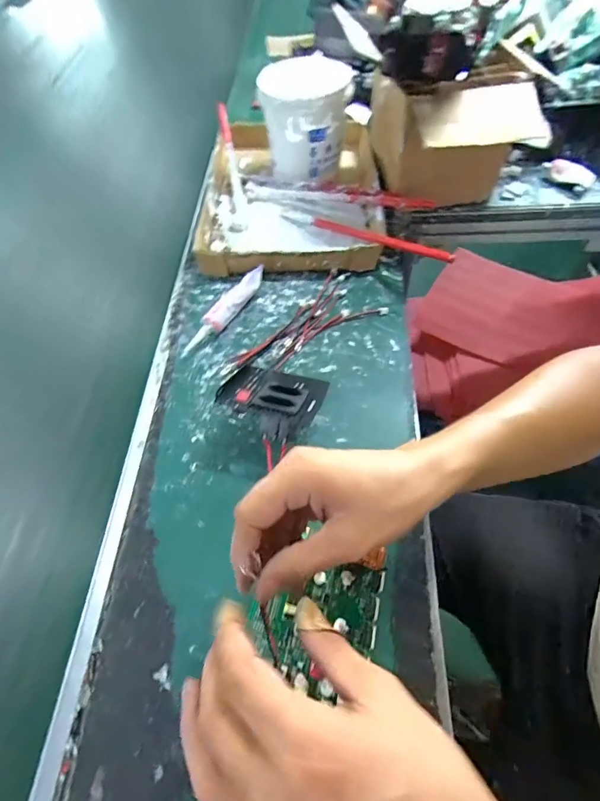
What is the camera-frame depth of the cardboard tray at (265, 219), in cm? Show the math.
Edges: (195, 229), (385, 229)
Real size across the view ≈ 27.2 cm
Size in pixels = 385 − 195 = 190 px
Focal length ≈ 410 px
Depth = focal length × real size ÷ size in pixels = 410 × 27.2 ÷ 190 = 58.7 cm
